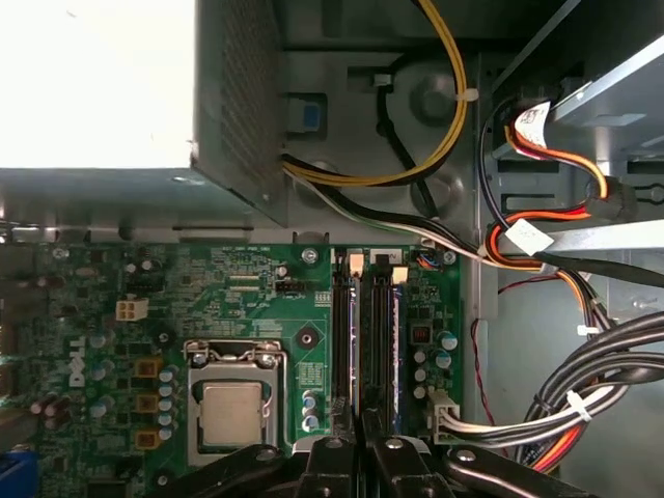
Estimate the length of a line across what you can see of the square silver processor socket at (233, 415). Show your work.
Actual span ≈ 3.2 cm
Endpoints: (200, 415), (263, 415)
Apparent span = 263 − 200 = 63 px
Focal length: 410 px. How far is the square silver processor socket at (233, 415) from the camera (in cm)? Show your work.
Distance = focal length × actual span / apparent span = 410 × 3.2 / 63 = 20.8 cm
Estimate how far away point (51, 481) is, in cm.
21.4
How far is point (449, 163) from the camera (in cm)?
22.7
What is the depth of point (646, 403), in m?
0.23
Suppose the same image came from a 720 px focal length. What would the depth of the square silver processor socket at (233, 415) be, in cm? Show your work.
Distance = focal length × actual span / apparent span = 720 × 3.2 / 63 = 36.6 cm
